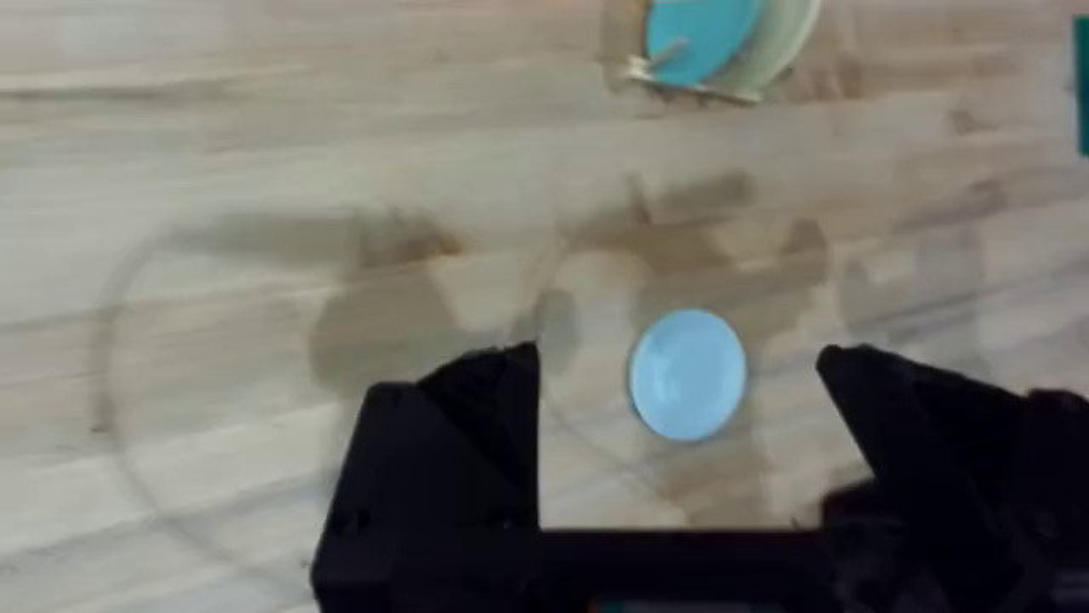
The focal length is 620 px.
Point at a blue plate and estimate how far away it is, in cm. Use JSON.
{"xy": [686, 375], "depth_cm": 53.8}
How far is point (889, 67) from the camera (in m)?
0.611
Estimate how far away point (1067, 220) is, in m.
0.716
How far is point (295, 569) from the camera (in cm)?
43.7
